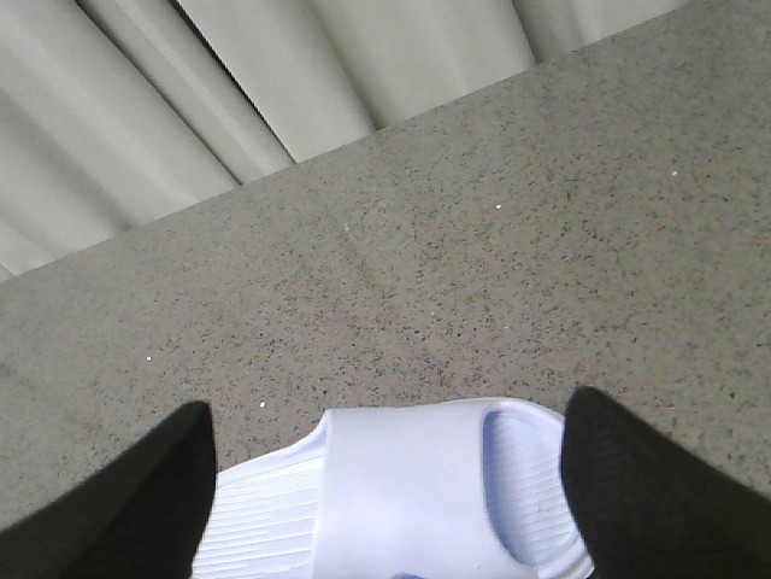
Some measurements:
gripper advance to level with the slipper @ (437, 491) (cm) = 11
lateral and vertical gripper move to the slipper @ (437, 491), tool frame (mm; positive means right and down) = [22, 109]
